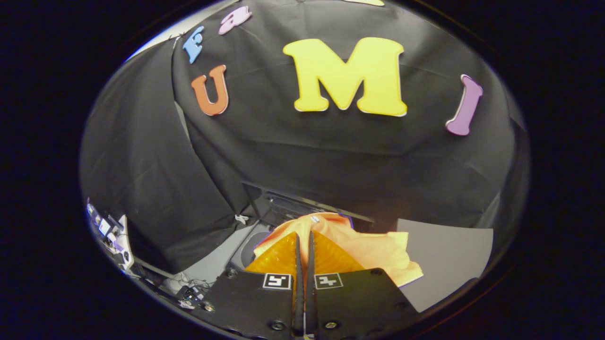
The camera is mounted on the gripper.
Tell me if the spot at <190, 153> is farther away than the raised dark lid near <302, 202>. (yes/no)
yes
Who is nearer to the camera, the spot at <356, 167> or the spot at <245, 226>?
the spot at <356, 167>
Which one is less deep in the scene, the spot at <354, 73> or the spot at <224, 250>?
the spot at <354, 73>
